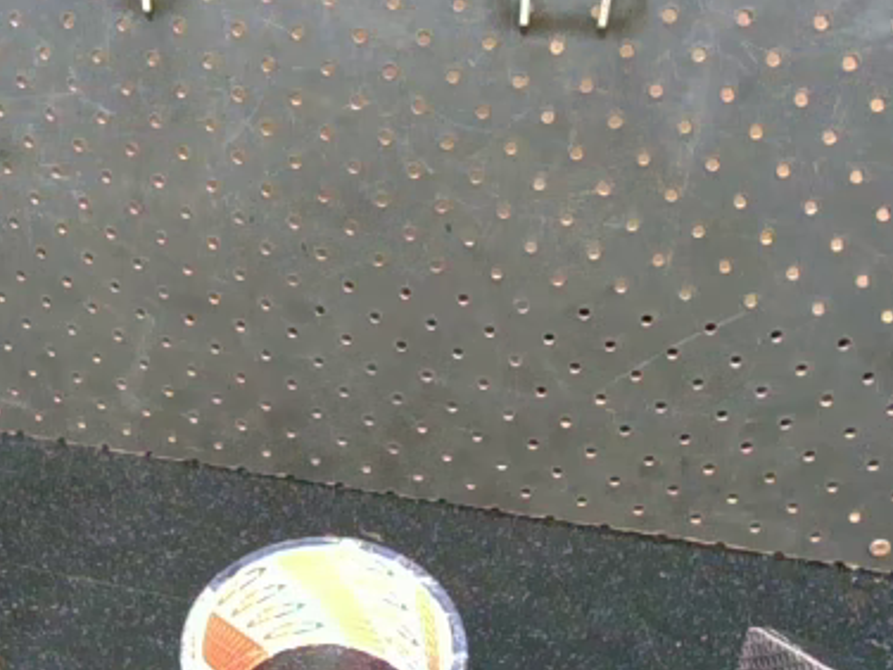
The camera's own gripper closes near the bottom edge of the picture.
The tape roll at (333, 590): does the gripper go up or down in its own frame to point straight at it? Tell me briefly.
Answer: Shift down.
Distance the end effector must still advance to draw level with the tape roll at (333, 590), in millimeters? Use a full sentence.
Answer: In the pointing direction, the distance still to close between the jaws and the tape roll at (333, 590) is 149mm.
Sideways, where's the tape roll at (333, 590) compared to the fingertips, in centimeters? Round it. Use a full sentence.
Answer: The sideways correction needed to align the end effector with the tape roll at (333, 590) is 2cm to the left.
